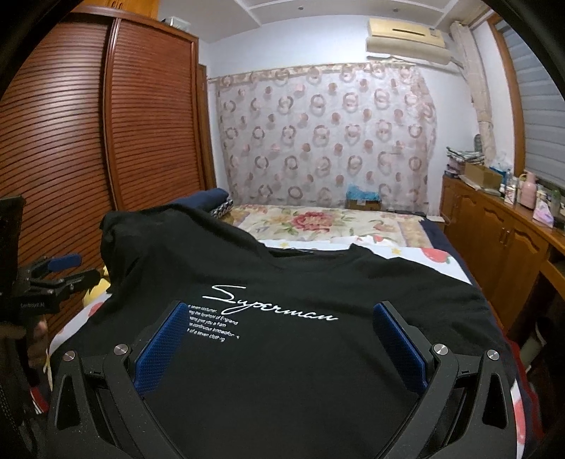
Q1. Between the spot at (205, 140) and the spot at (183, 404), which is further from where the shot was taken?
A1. The spot at (205, 140)

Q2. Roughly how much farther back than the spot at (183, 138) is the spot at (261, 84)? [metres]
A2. Around 0.63 metres

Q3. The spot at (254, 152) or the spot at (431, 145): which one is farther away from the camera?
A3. The spot at (254, 152)

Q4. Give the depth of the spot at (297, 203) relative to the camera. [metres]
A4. Around 2.22 metres

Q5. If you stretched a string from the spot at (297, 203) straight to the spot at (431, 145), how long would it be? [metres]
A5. Around 1.50 metres

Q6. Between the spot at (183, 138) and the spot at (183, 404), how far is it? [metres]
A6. Around 1.38 metres

